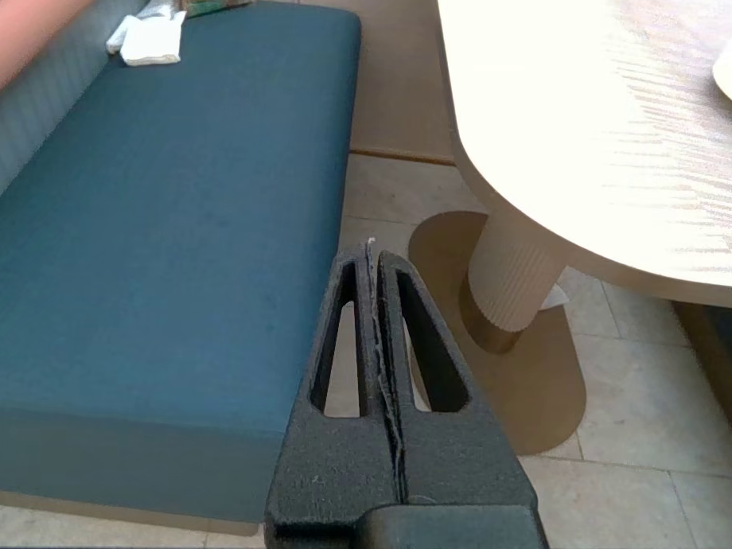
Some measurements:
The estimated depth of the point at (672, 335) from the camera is 1.342 m.
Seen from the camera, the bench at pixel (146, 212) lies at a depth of 0.757 m.
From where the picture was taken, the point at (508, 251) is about 1.009 m away.
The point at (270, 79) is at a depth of 1.067 m.
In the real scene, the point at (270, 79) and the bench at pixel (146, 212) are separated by 0.457 m, point to point.
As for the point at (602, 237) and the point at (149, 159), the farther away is the point at (149, 159).
